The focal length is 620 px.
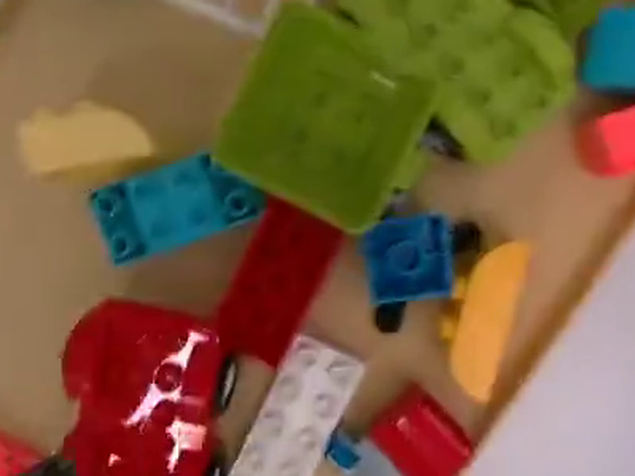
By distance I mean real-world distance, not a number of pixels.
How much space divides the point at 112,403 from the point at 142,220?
0.237ft

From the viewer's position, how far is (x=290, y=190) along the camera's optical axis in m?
0.223

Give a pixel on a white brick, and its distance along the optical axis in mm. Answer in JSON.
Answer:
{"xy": [284, 446], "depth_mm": 261}

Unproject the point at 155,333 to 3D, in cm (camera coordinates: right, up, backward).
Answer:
(-6.1, -3.6, -24.1)

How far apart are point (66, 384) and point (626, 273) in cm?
23.5

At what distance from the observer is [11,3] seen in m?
0.276

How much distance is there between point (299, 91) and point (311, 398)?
0.404 ft

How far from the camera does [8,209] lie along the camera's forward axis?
0.919 feet

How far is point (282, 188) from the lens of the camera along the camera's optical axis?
0.731 ft

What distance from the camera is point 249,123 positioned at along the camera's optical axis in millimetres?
229

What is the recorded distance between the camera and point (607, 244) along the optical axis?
0.258 m

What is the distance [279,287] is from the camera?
0.247 meters

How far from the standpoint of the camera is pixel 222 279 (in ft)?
0.892

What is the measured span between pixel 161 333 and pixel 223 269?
43 millimetres

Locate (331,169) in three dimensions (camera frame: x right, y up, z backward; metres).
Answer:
(0.006, 0.025, -0.232)

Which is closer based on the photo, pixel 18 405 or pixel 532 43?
pixel 532 43

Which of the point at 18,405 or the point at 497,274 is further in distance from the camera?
the point at 18,405
